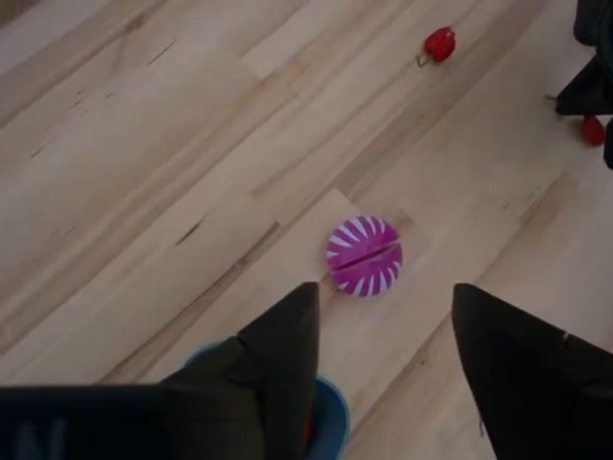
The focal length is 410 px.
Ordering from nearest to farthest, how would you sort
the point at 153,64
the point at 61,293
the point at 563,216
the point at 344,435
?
the point at 344,435 → the point at 61,293 → the point at 153,64 → the point at 563,216

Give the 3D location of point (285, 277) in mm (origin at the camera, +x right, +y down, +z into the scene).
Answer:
(-15, 35, 309)

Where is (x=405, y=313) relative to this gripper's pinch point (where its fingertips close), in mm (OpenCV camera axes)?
(56, 45, 208)

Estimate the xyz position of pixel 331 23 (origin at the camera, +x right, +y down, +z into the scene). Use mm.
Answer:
(21, -168, 338)

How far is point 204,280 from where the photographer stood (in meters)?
0.302

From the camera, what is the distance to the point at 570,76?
36.1 cm

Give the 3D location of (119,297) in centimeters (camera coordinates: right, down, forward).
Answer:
(-12.6, 4.6, 29.5)

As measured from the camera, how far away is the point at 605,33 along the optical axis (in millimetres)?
228

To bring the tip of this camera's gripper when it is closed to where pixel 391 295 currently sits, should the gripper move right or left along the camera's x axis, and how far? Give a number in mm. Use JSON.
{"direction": "right", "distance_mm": 45}

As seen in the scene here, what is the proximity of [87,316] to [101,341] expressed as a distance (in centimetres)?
2.0

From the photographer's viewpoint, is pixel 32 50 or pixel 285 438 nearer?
pixel 285 438

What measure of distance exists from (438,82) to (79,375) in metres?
0.347

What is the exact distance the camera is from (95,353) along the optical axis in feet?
0.949

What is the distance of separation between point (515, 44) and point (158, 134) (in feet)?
1.036

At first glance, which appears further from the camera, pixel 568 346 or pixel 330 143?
pixel 330 143

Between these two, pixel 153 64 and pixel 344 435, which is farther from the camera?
pixel 153 64

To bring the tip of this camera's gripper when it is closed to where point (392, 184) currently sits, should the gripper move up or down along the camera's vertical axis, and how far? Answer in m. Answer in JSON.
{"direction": "up", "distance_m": 0.057}

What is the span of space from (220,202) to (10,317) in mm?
152

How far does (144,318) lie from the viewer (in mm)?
295

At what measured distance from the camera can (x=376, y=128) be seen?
0.331m

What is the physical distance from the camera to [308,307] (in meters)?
0.090

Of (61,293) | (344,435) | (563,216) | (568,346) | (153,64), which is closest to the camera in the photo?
(568,346)

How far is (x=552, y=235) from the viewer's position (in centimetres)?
33.9

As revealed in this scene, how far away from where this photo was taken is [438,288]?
0.322 m

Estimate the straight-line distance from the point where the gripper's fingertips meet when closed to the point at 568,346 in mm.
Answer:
48

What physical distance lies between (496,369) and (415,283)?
0.810 feet

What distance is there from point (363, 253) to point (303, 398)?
0.641ft
